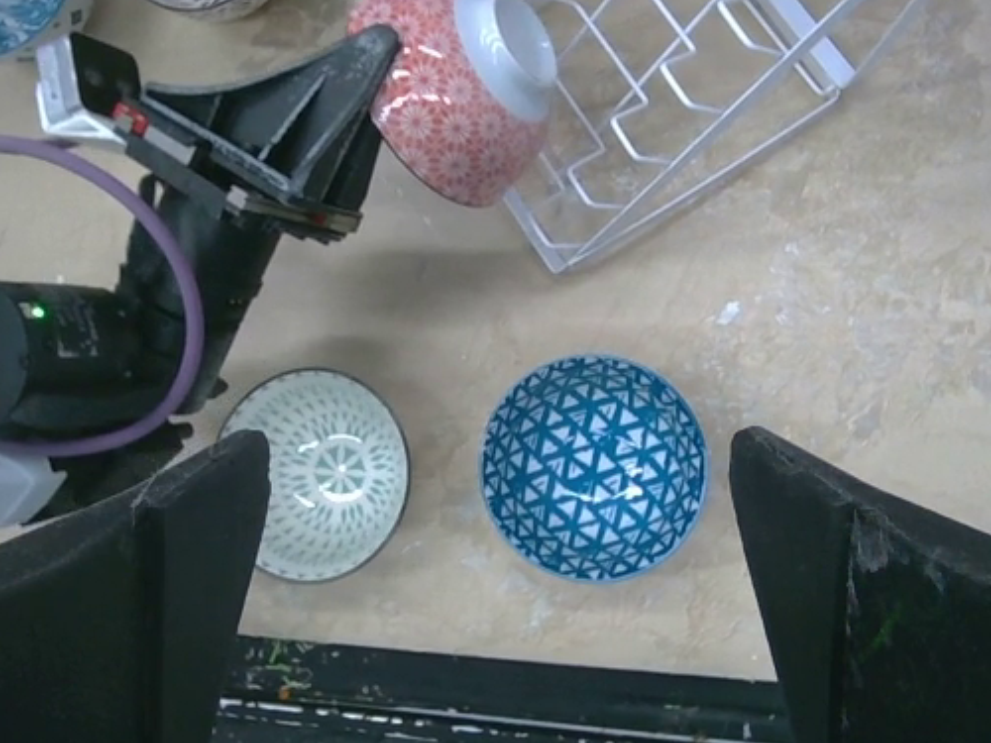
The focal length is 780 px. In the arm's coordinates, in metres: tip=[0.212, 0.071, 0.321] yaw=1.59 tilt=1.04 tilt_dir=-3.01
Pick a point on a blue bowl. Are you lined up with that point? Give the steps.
Blue bowl: pixel (593, 454)
Spot straight below the gripper: (597, 459)
Gap right in the picture ≈ -0.003 m
Gap up in the picture ≈ 0.002 m
Picture right, in the arm's axes = (cos(yaw), sin(yaw)) = (cos(1.59), sin(1.59)) = (-0.019, 1.000)
Picture up, in the arm's axes = (-sin(yaw), cos(yaw)) = (-1.000, -0.019)
Move = gap right × picture right + gap up × picture up = -0.003 × (-0.019, 1.000) + 0.002 × (-1.000, -0.019) = (-0.002, -0.003) m
Goal = tip + move = (0.212, 0.071) + (-0.002, -0.003) = (0.210, 0.068) m
Length of the move = √((-0.002)² + (-0.003)²) = 0.004 m
Lined up (within 0.02 m)? 0.004 < 0.02, so yes
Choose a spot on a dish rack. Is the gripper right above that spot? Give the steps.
Dish rack: pixel (712, 8)
Spot straight below the gripper: (597, 459)
Gap right in the picture ≈ 0.075 m
Gap up in the picture ≈ 0.272 m
Picture right, in the arm's axes = (cos(yaw), sin(yaw)) = (cos(1.59), sin(1.59)) = (-0.019, 1.000)
Picture up, in the arm's axes = (-sin(yaw), cos(yaw)) = (-1.000, -0.019)
Move = gap right × picture right + gap up × picture up = 0.075 × (-0.019, 1.000) + 0.272 × (-1.000, -0.019) = (-0.273, 0.070) m
Goal = tip + move = (0.212, 0.071) + (-0.273, 0.070) = (-0.061, 0.141) m
Length of the move = √((-0.273)² + 0.070²) = 0.282 m
Lined up (within 0.02 m)? 0.282 ≥ 0.02, so no
